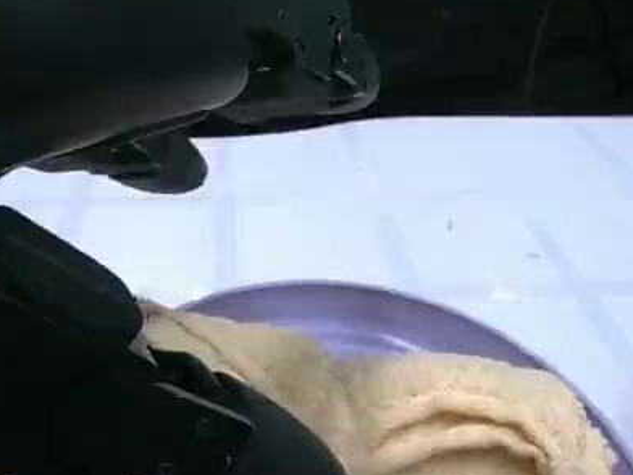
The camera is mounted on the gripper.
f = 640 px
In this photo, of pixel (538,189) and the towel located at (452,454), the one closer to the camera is the towel located at (452,454).
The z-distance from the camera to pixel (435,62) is seven hundred eighty-six millimetres.
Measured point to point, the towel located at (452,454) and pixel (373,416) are twenty-two millimetres apart.
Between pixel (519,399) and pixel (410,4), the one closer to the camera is pixel (519,399).
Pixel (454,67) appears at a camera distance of seven hundred ninety millimetres.
